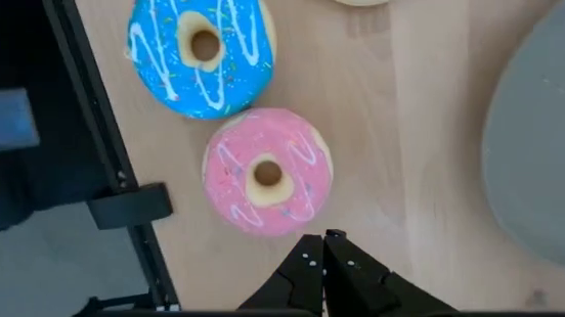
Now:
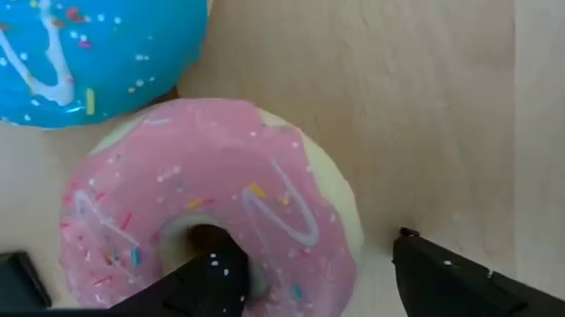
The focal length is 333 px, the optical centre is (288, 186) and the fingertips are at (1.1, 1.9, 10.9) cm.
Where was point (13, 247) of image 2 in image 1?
[158, 181]
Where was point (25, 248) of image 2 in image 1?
[163, 181]
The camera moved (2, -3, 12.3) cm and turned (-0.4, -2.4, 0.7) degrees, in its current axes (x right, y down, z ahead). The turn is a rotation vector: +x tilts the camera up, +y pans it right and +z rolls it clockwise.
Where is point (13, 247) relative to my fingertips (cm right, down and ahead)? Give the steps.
In image 1: (158, 181)
Lens distortion: small
Without the rotation = (158, 181) rotated by (0.4, 2.4, -0.7) degrees = (174, 180)
Disparity in x = 174 − 13 = 161 px
Pixels from centre = 174 − 288 = -114 px
Depth = (focal length × move right − pixels from centre × move ahead) / disparity = (333 × 2 − (-114) × 12.3) / 161 = (666 − (-1402.2)) / 161 = 2068.2 / 161 = 12.8 cm
Right of the camera ≈ -10.7 cm
Down from the camera ≈ 2.4 cm
Offset = (right, down, depth) − fingertips = (-10.7, 2.4, 12.8) − (1.1, 1.9, 10.9) = (-11.8, 0.5, 1.9) cm
Is that point where the fingertips would close? no
